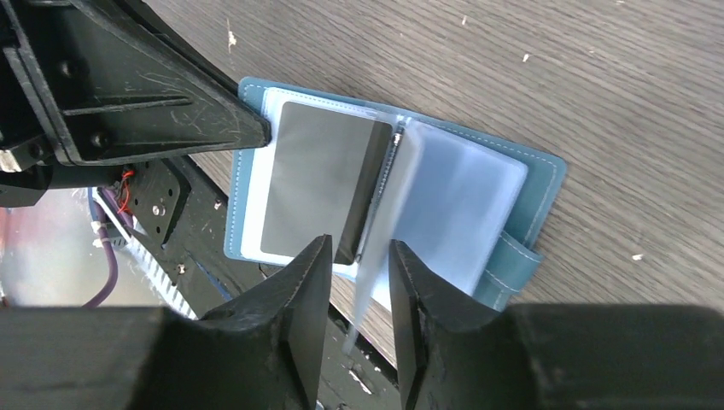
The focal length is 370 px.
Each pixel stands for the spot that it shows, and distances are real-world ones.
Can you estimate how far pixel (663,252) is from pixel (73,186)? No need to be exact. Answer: 38 centimetres
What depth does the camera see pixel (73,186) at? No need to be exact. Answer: 29 centimetres
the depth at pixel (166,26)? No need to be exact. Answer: 16 centimetres
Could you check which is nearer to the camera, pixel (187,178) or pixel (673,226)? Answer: pixel (673,226)
